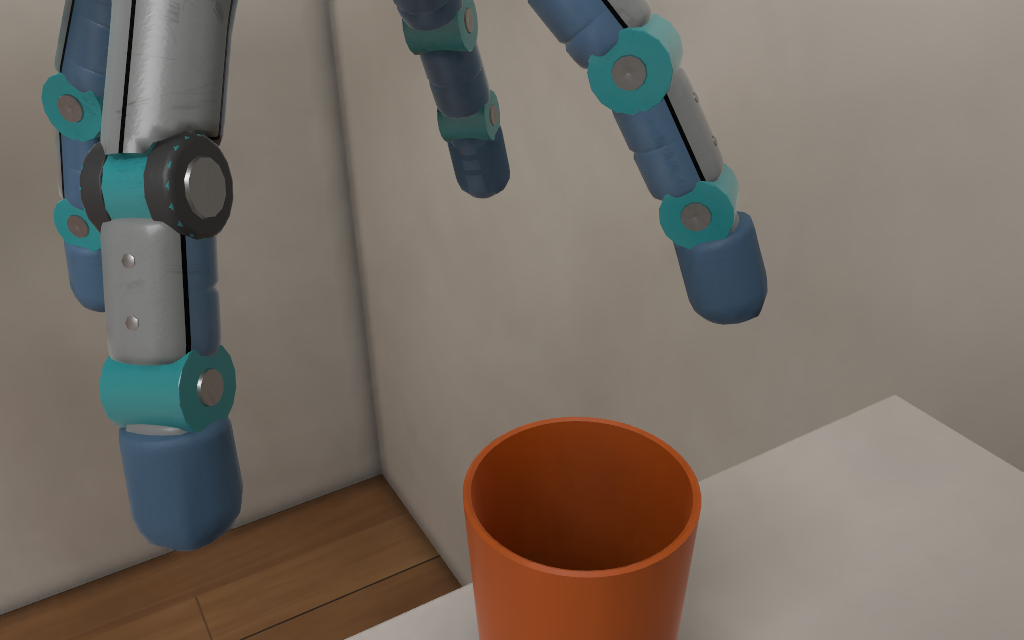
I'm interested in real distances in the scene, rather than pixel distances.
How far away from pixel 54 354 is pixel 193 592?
47.7cm

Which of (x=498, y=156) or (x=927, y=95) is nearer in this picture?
(x=498, y=156)

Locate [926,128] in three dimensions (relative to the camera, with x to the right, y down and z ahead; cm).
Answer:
(24.4, -11.3, 53.7)

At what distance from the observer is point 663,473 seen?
24.7 cm

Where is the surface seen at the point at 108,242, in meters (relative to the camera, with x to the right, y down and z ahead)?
(-0.056, -0.011, 0.126)

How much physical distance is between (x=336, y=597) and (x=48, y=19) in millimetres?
985

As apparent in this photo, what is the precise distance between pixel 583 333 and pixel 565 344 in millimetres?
46

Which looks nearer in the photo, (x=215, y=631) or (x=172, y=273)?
(x=172, y=273)

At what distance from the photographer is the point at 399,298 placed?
1.443 meters

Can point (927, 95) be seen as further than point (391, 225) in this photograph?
No

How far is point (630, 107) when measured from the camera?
15.8 cm

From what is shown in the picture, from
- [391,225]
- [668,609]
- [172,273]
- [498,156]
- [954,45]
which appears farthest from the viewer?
[391,225]

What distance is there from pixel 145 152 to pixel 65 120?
85 millimetres

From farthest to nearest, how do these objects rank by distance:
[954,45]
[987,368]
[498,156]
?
[987,368]
[954,45]
[498,156]

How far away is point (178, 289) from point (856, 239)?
0.556m

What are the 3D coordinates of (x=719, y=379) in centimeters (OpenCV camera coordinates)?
(17.7, 5.1, 77.8)

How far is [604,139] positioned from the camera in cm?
83.0

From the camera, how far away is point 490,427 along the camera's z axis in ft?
4.128

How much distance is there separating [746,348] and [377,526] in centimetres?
111.7

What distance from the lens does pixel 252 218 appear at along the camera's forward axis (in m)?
1.449

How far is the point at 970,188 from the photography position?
52.3 centimetres

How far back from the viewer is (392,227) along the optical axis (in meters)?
1.382

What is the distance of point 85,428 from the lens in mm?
1461
